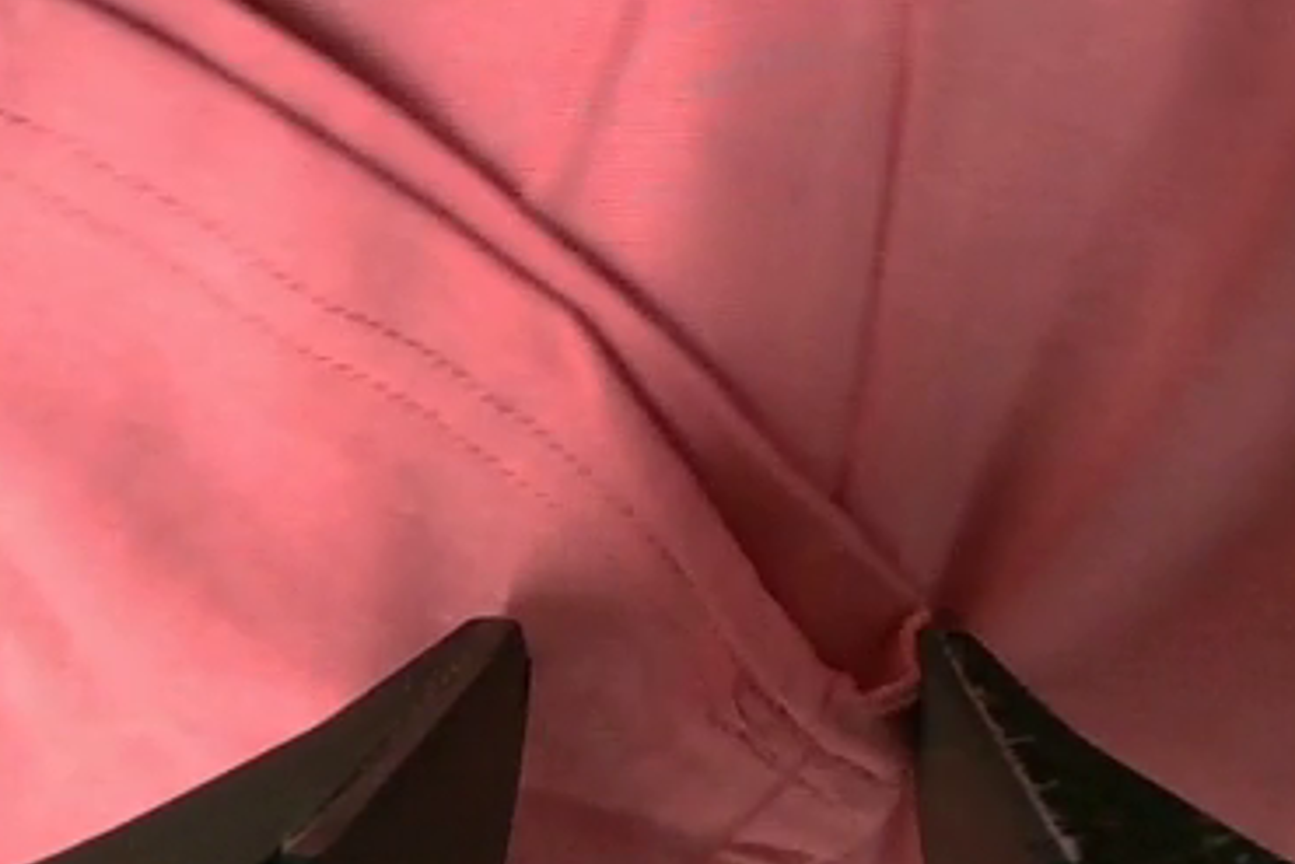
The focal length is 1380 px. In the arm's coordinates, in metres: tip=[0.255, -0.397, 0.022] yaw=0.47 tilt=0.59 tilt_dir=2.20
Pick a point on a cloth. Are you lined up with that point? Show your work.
Cloth: pixel (712, 166)
Where the gripper would land: (711, 657)
Gap right in the image ≈ 0.000 m
Gap up in the image ≈ 0.051 m
Image right, in the arm's axes = (cos(yaw), sin(yaw)) = (cos(0.47), sin(0.47)) = (0.892, 0.453)
Image up, in the arm's axes = (-sin(yaw), cos(yaw)) = (-0.453, 0.892)
Move = gap right × image right + gap up × image up = 0.000 × (0.892, 0.453) + 0.051 × (-0.453, 0.892) = (-0.023, 0.045) m
New position = tip + move = (0.255, -0.397) + (-0.023, 0.045) = (0.232, -0.352) m
Distance to move = √((-0.023)² + 0.045²) = 0.051 m
Lined up (within 0.02 m)? 0.051 ≥ 0.02, so no
